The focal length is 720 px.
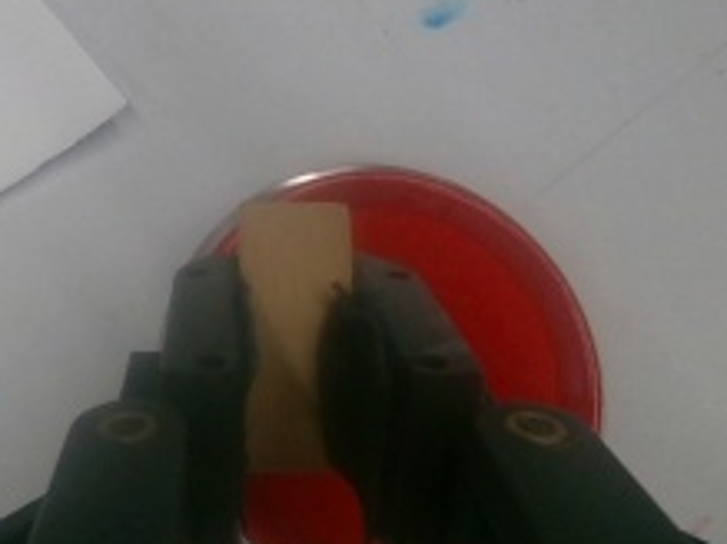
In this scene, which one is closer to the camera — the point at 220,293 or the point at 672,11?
the point at 220,293

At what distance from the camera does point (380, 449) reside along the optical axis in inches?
3.31

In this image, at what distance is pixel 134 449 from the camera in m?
0.068

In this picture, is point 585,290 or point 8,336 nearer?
point 8,336

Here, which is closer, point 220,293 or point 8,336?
point 220,293

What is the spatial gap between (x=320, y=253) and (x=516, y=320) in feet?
0.160

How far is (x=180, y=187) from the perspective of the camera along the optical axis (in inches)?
5.61

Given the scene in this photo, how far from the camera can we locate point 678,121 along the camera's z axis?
0.592 ft

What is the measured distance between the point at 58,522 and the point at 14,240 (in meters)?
0.088

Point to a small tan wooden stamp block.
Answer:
(293,286)

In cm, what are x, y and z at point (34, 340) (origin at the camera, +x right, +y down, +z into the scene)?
(-6.1, 1.3, 12.5)

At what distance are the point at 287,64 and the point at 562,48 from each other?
65 millimetres

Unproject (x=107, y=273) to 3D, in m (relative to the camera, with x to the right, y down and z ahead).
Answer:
(-0.049, 0.000, 0.133)

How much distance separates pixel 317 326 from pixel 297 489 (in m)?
0.023

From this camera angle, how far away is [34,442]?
0.120 metres

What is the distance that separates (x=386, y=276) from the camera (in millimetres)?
102

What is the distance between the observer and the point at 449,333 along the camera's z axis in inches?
3.43

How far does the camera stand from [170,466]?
0.218 feet
